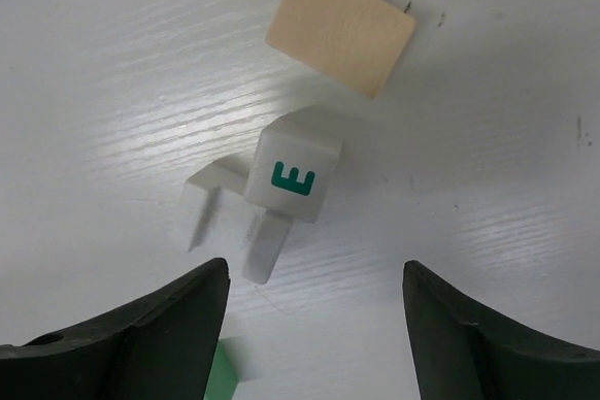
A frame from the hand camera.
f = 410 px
L/R of the teal-green cube at column 223, row 379 w.r.t. gripper: Left.
the small white block at column 271, row 233 lateral offset from the gripper axis: 1.7 cm left.
the small white block at column 271, row 233 approach depth from the jaw tips: 1.8 cm.
